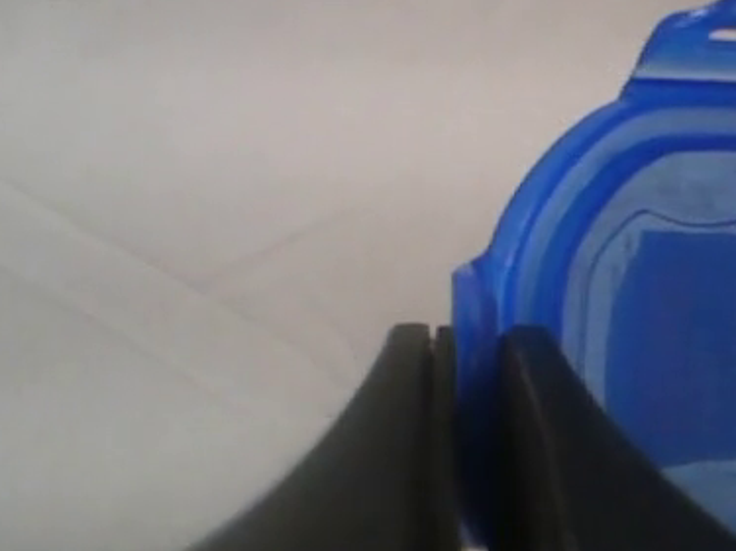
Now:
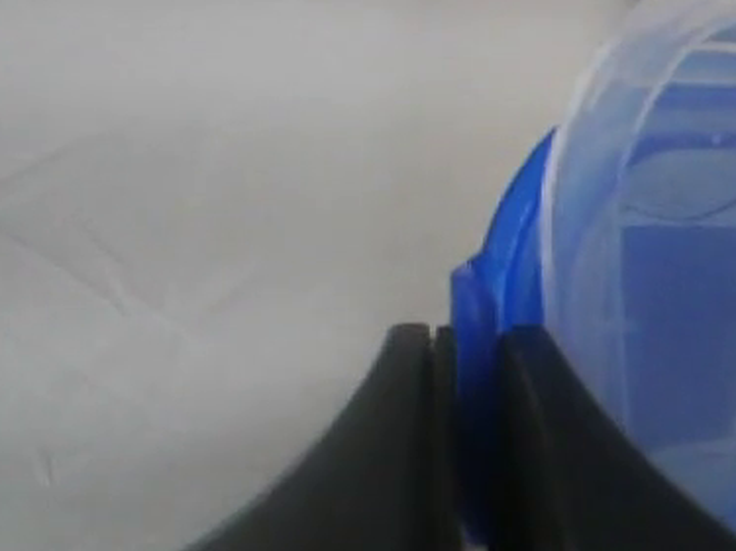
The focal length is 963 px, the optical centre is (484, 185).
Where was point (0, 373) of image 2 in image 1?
[229, 459]
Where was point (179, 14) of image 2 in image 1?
[424, 83]
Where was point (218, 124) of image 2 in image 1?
[458, 200]
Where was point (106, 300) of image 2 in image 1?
[337, 386]
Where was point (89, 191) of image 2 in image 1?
[325, 269]
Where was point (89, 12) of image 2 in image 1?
[334, 82]
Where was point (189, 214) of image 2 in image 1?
[424, 296]
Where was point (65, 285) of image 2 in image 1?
[297, 368]
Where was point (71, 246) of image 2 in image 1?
[305, 327]
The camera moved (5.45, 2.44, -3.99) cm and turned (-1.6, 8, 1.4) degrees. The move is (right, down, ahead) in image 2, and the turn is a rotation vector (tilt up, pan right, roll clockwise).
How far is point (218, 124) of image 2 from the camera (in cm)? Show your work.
Match in image 1: (458, 200)
Lens distortion: small
With the camera's turn undone = (458, 200) rotated by (1.6, -8, -1.4) degrees = (322, 175)
Parallax in x = 322 - 218 = 104 px
Pixels from centre = 322 - 484 = -162 px
Depth = (focal length * move right - pixels from centre * move ahead) / parallax = (963 * 5.45 - (-162) * (-3.99)) / 104 = (5248.35 - 646.38) / 104 = 4601.97 / 104 = 44.2 cm
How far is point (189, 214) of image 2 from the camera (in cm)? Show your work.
Match in image 1: (424, 296)
Lens distortion: small
With the camera's turn undone = (424, 296) rotated by (1.6, -8, -1.4) degrees = (290, 274)
Parallax in x = 290 - 189 = 101 px
Pixels from centre = 290 - 484 = -194 px
Depth = (focal length * move right - pixels from centre * move ahead) / parallax = (963 * 5.45 - (-194) * (-3.99)) / 101 = (5248.35 - 774.06) / 101 = 4474.29 / 101 = 44.3 cm
